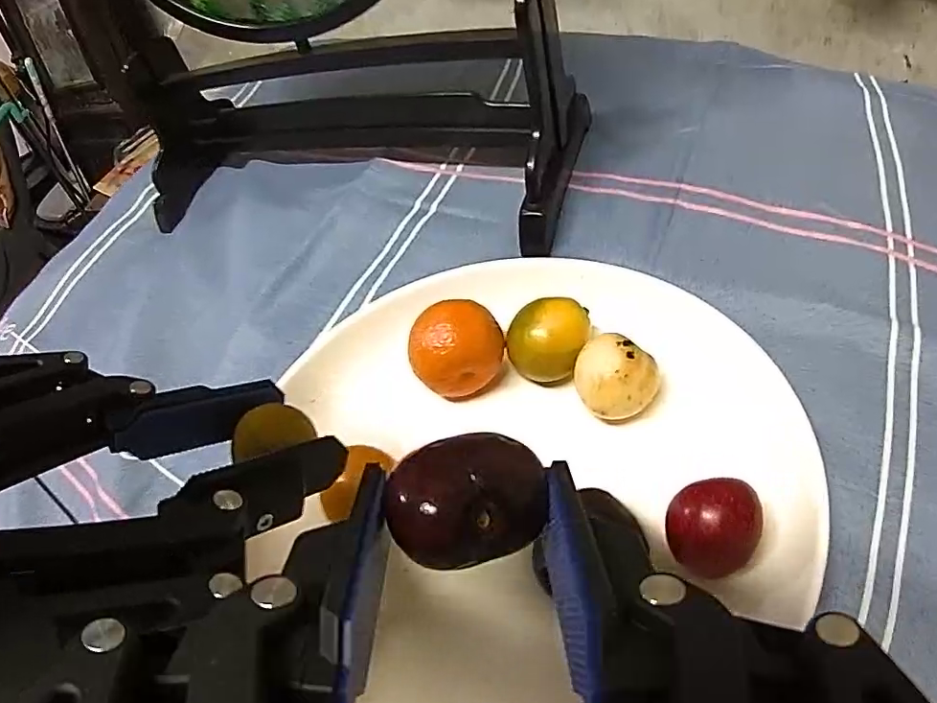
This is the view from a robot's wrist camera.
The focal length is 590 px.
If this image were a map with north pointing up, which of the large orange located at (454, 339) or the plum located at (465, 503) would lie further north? The large orange
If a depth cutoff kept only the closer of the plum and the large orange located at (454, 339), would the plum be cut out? No
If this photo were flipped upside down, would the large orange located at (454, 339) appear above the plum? No
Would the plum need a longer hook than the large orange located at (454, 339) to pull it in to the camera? No
